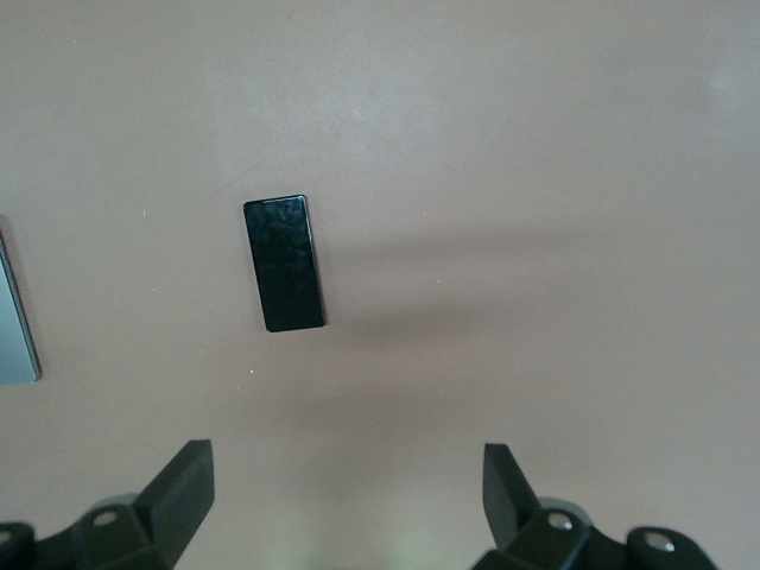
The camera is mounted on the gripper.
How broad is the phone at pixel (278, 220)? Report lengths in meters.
around 0.073 m
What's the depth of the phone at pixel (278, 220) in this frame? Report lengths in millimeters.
around 524 mm
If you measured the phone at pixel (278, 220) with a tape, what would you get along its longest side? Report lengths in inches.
around 6.1 in
